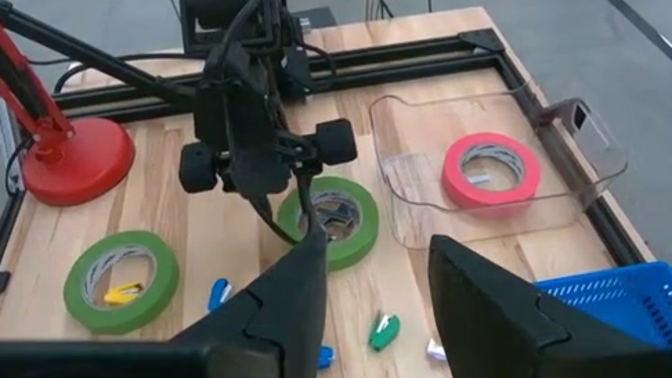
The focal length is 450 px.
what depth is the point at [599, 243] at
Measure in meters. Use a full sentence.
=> The z-distance from the camera to the point at [599, 243] is 0.525 meters.
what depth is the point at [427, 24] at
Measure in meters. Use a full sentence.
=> The z-distance from the camera to the point at [427, 24] is 0.806 meters.
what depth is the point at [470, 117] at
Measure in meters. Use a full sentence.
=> The z-distance from the camera to the point at [470, 117] is 0.664 meters.
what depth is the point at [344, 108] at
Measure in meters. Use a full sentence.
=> The z-distance from the camera to the point at [344, 108] is 0.692 meters.
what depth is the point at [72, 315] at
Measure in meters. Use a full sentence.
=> The z-distance from the camera to the point at [72, 315] is 0.484 meters.
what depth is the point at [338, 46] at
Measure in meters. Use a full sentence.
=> The z-distance from the camera to the point at [338, 46] is 0.776 meters.
